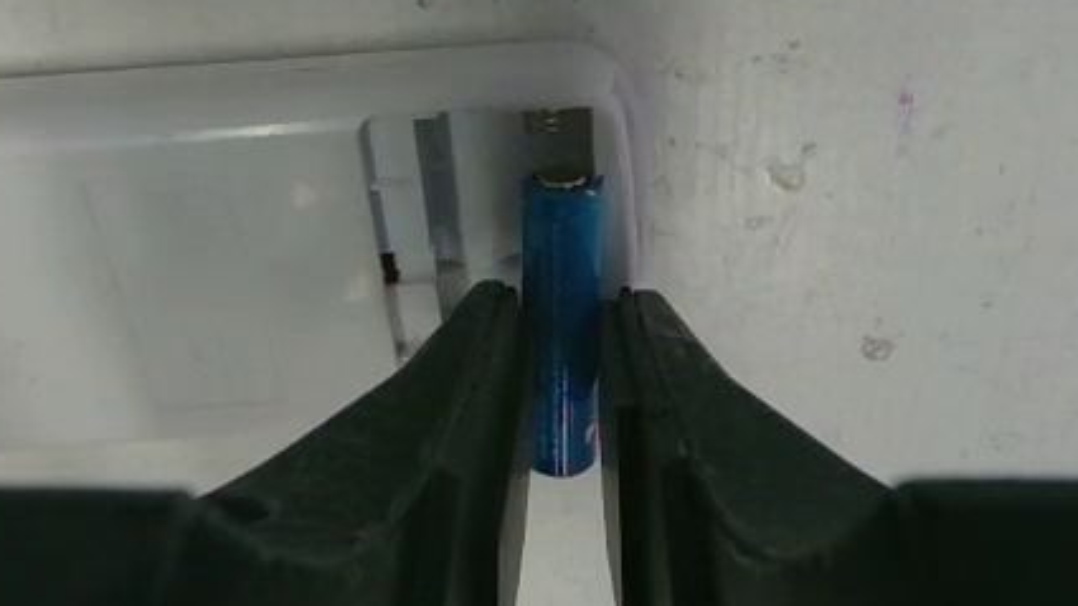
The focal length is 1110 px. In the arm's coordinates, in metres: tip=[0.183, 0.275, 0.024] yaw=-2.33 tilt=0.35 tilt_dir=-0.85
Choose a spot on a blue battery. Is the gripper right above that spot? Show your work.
Blue battery: pixel (559, 193)
Spot straight below the gripper: (563, 308)
Gap right in the picture: about -0.001 m
Gap up in the picture: about 0.021 m
Picture right, in the arm's axes = (cos(yaw), sin(yaw)) = (cos(-2.33), sin(-2.33)) = (-0.688, -0.725)
Picture up, in the arm's axes = (-sin(yaw), cos(yaw)) = (0.725, -0.688)
Move = gap right * picture right + gap up * picture up = -0.001 * (-0.688, -0.725) + 0.021 * (0.725, -0.688) = (0.016, -0.014) m
New position = tip + move = (0.183, 0.275) + (0.016, -0.014) = (0.199, 0.261) m
Length of the move = sqrt(0.016^2 + (-0.014)^2) = 0.021 m
Lined up (within 0.02 m)? 0.021 >= 0.02, so no
